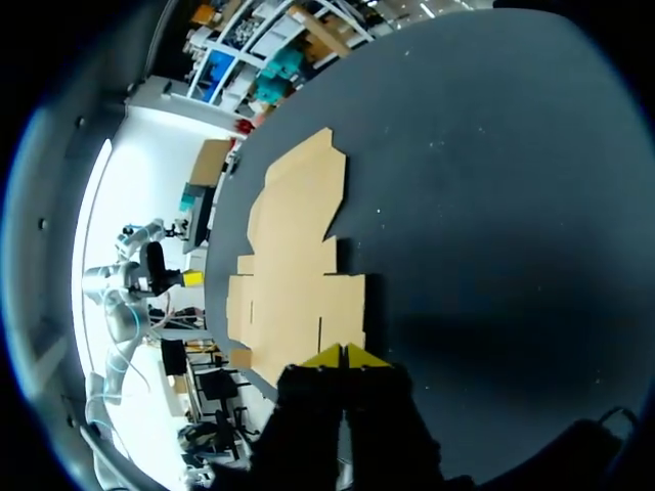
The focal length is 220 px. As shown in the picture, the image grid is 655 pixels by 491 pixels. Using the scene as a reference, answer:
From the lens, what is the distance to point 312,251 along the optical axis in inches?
10.33

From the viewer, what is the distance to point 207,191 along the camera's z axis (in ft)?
3.70

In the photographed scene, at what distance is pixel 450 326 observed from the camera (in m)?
0.14

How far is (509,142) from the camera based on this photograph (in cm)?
11.6

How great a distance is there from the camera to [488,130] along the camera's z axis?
0.13 m

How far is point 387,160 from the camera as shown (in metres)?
0.20

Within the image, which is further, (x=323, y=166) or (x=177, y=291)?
(x=177, y=291)

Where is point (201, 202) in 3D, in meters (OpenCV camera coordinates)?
(-0.956, -0.409, 1.175)

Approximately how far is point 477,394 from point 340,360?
120 mm

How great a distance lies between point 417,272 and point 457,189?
0.255 ft

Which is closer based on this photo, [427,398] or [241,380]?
[427,398]

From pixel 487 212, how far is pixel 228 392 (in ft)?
10.46

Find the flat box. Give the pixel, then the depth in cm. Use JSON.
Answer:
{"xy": [296, 266], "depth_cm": 28.2}

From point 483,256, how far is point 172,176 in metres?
3.58

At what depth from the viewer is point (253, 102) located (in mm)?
2380

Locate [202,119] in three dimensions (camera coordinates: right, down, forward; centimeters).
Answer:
(-219.0, -223.6, 222.9)

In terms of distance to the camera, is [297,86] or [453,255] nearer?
[453,255]

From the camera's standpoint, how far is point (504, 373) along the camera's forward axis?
10.6 cm
